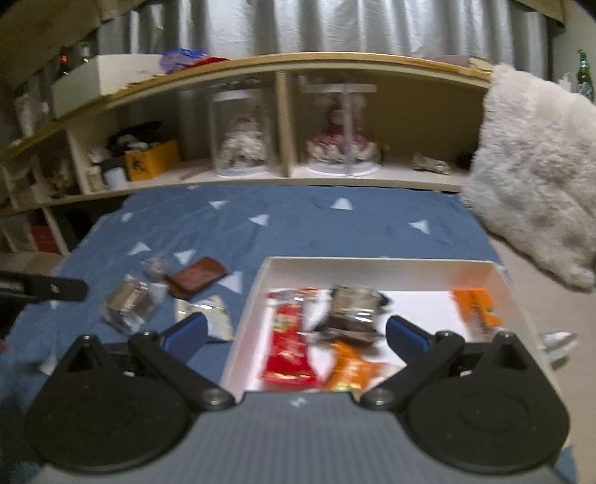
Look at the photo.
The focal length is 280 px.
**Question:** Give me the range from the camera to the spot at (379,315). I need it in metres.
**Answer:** 0.315m.

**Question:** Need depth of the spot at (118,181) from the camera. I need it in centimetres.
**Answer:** 70.8cm.

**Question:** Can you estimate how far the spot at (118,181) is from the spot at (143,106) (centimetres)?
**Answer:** 34.5cm.

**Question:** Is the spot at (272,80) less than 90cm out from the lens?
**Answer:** Yes.

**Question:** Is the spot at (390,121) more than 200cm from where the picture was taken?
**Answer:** No.

